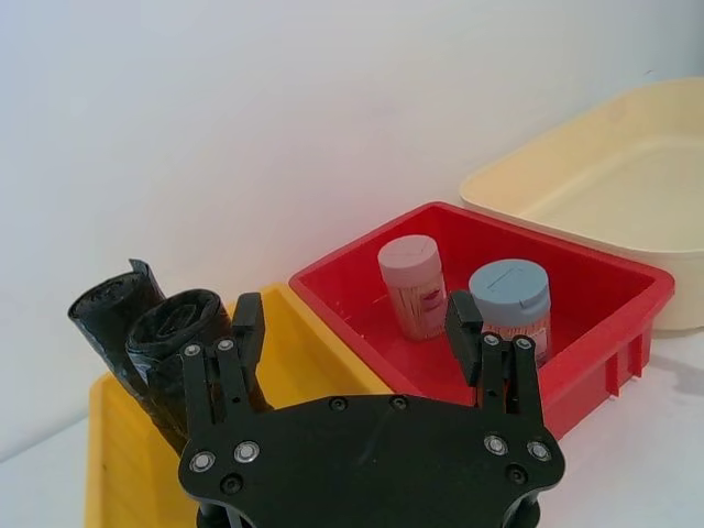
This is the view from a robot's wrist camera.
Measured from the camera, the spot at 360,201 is 48.9 centimeters away.
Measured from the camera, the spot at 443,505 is 9.0 centimeters away.
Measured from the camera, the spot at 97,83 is 34.8 centimeters away.
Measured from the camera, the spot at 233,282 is 45.4 centimeters away.
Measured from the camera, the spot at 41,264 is 37.3 centimeters away.
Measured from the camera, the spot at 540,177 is 50.4 centimeters away.
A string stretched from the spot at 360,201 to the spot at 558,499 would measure 33.9 centimeters.
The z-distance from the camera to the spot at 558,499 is 24.2 centimeters.
